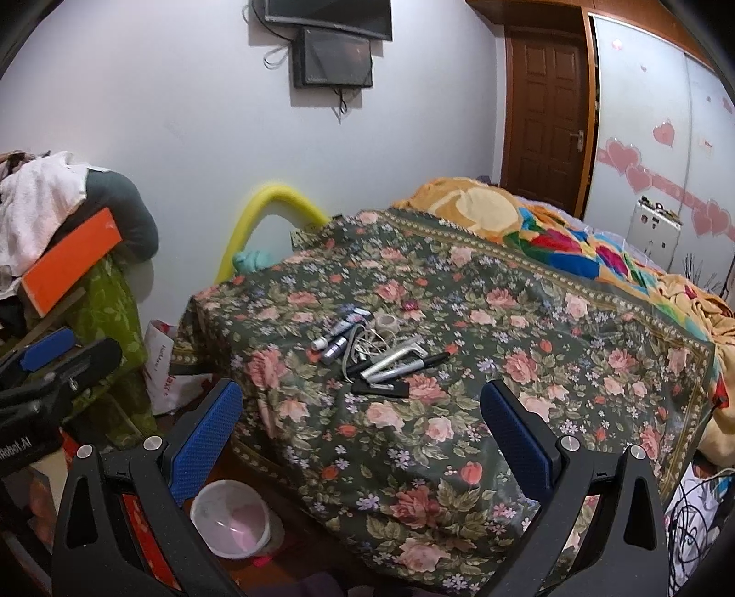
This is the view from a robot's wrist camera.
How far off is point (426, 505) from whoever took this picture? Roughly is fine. About 242 mm.
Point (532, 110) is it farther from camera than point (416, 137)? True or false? True.
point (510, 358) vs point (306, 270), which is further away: Point (306, 270).
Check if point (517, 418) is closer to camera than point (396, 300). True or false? True.
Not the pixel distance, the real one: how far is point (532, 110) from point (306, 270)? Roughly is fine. About 2781 mm.
